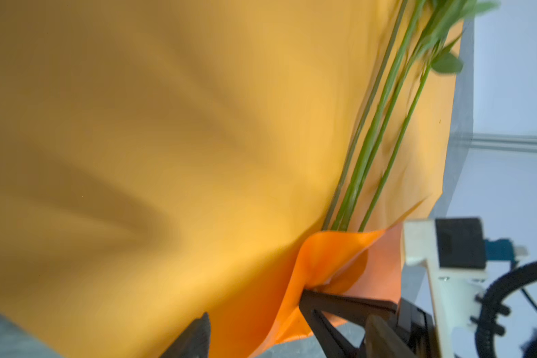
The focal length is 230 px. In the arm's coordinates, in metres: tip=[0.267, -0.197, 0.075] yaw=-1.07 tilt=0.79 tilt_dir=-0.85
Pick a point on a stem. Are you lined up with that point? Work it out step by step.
Stem: pixel (383, 65)
Spot straight below the gripper: (203, 267)
Error right in the picture ≈ 0.194 m
Error up in the picture ≈ 0.127 m
Picture right, in the arm's axes = (cos(yaw), sin(yaw)) = (cos(-1.07), sin(-1.07)) = (0.480, -0.877)
Picture up, in the arm's axes = (-sin(yaw), cos(yaw)) = (0.877, 0.480)
Move = error right * picture right + error up * picture up = 0.194 * (0.480, -0.877) + 0.127 * (0.877, 0.480) = (0.204, -0.109) m
Target = tip + move = (0.267, -0.197) + (0.204, -0.109) = (0.471, -0.306) m
Length of the move = sqrt(0.204^2 + (-0.109)^2) = 0.231 m
Lined up (within 0.02 m)? 0.231 >= 0.02, so no
